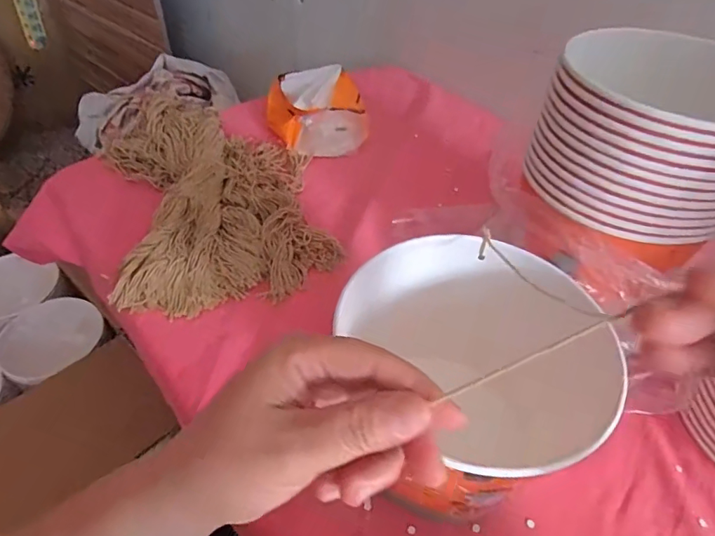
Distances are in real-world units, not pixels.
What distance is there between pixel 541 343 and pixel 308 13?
3.435 feet

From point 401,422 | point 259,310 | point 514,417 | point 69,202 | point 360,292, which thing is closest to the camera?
point 401,422

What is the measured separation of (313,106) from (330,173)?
0.312 feet

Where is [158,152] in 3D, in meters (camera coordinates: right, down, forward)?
(-0.244, -0.142, 0.569)

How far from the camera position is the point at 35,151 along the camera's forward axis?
90.55 inches

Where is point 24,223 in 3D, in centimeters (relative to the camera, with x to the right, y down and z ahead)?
(-43.0, -5.7, 59.3)

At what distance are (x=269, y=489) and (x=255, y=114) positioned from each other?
622mm

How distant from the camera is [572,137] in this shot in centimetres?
34.6

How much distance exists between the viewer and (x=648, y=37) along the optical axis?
0.353m

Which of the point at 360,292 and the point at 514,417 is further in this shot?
the point at 514,417

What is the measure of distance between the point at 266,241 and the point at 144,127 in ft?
0.861

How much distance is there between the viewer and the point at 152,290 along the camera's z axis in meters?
0.449

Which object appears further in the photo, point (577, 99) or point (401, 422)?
point (577, 99)

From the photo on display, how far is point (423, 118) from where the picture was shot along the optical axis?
2.340 feet

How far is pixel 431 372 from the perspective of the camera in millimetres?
359

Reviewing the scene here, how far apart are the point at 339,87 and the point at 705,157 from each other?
0.442m

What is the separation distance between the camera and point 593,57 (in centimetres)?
36.4

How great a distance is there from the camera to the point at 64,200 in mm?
586

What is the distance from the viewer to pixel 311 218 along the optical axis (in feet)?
1.778

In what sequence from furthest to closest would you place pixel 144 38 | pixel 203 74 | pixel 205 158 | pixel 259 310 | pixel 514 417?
pixel 144 38, pixel 203 74, pixel 205 158, pixel 259 310, pixel 514 417

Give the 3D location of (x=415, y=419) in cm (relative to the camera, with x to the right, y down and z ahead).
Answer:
(2.2, 5.7, 17.7)

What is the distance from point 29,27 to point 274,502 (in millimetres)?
2334

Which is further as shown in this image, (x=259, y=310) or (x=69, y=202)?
(x=69, y=202)
